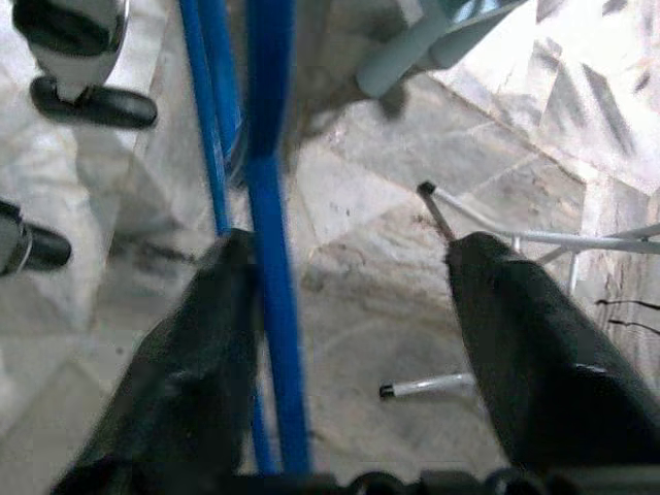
Q1. By how much does the camera's distance to pixel 609,153 exceed its distance to pixel 54,440? Measure in mm.
A1. 615 millimeters

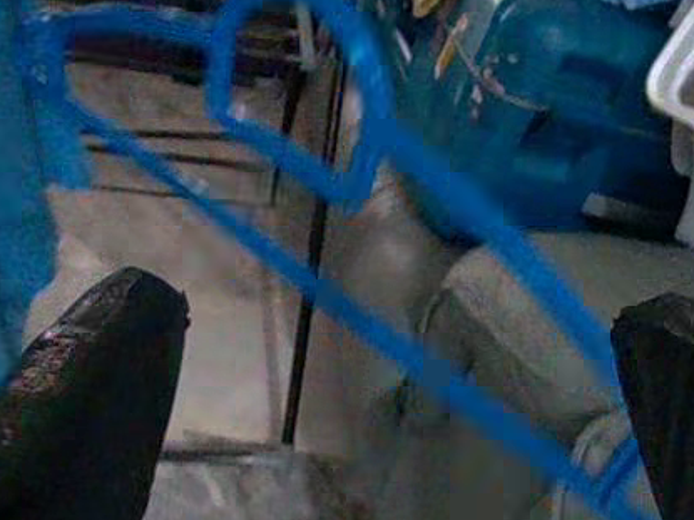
Q2. By how much does the camera's distance to pixel 281,487 exceed its distance to pixel 405,484? Measure in mm.
A2. 194 millimeters

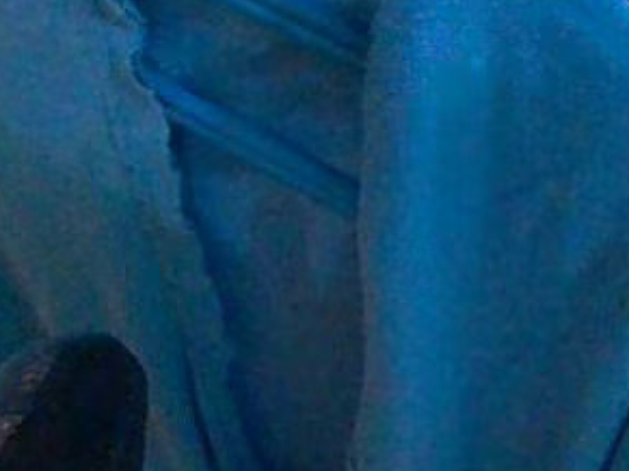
Q3. By how much does the camera's distance to pixel 251,465 exceed its distance to pixel 44,57? Measure in mm.
A3. 28 millimeters

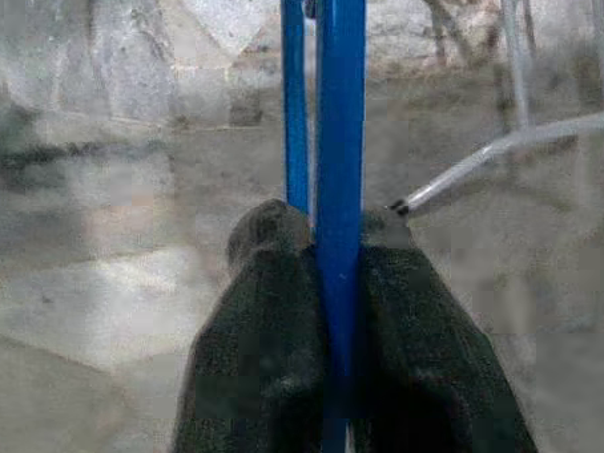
Q4. By how much does the camera's distance to pixel 591,12 exceed its distance to pixel 169,94? Measure in mm.
A4. 334 millimeters

